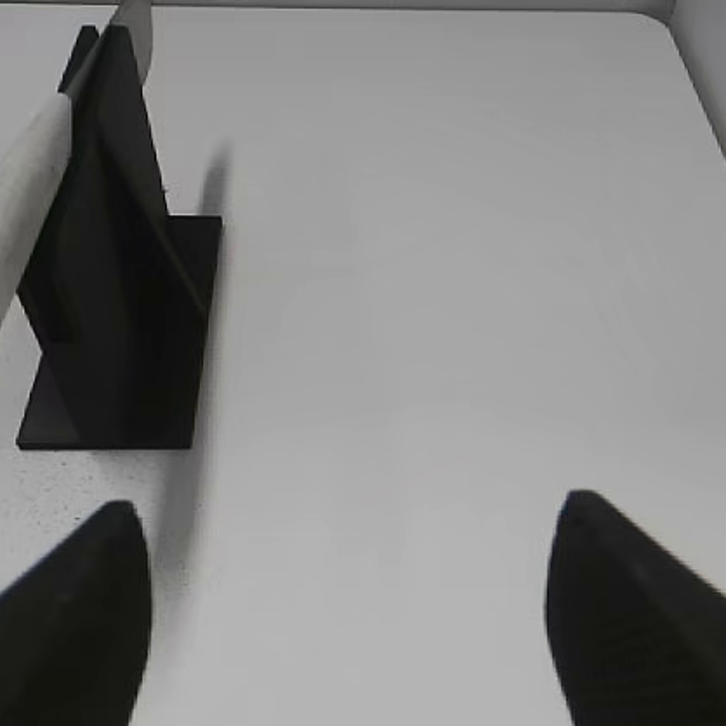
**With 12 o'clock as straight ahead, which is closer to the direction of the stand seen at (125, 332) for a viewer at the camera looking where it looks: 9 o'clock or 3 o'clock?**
9 o'clock.

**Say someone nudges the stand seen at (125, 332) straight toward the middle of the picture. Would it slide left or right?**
Right.

